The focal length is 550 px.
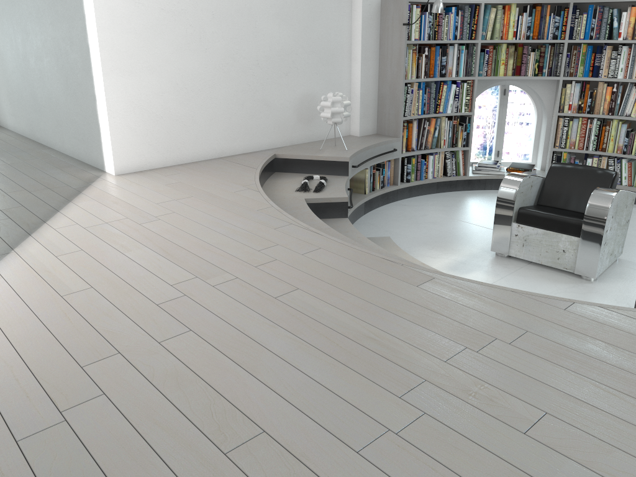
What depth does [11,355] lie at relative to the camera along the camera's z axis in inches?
74.7

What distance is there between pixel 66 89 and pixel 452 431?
436 centimetres

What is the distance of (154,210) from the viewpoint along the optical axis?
343 centimetres

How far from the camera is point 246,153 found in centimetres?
504

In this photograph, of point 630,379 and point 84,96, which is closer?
point 630,379

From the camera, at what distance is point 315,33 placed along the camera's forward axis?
5.29 meters

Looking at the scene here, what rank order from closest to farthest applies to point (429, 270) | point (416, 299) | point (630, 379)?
1. point (630, 379)
2. point (416, 299)
3. point (429, 270)

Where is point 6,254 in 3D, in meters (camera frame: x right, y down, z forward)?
(-1.56, 0.17, 2.76)

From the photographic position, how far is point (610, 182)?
14.1 ft

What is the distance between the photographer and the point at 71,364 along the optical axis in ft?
6.06

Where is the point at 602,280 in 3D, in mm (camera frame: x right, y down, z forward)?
(2110, 433, 4079)

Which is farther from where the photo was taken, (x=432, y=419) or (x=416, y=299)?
(x=416, y=299)

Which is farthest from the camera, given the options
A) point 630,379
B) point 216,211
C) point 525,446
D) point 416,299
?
point 216,211

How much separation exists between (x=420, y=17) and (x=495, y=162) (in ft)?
6.48

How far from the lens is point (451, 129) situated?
20.2ft

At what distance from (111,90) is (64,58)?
77 centimetres

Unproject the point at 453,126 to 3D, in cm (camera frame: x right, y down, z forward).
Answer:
(151, -107, 614)

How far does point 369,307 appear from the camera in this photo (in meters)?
2.22

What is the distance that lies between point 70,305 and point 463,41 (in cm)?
492

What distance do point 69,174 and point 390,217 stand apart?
293 centimetres

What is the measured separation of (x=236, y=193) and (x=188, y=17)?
5.31ft

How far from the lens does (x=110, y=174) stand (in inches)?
170

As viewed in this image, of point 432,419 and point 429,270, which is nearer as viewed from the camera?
point 432,419
